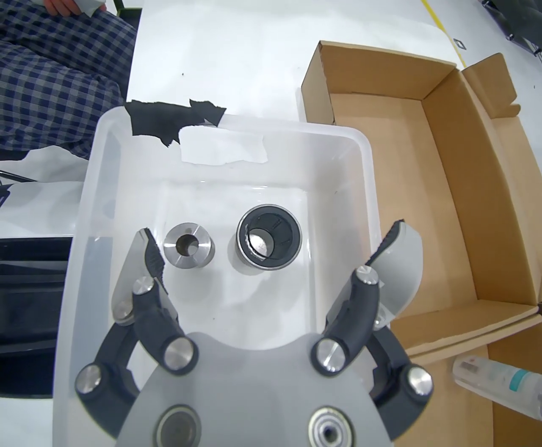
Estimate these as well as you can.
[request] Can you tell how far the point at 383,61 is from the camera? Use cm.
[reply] Approximately 23.8 cm.
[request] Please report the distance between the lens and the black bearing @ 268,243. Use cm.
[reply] Approximately 21.4 cm.
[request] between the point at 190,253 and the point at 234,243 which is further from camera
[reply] The point at 234,243.
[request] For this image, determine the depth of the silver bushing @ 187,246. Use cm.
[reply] Approximately 17.1 cm.
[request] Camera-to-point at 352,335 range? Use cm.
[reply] Approximately 6.6 cm.
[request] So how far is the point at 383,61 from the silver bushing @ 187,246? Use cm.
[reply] Approximately 31.6 cm.
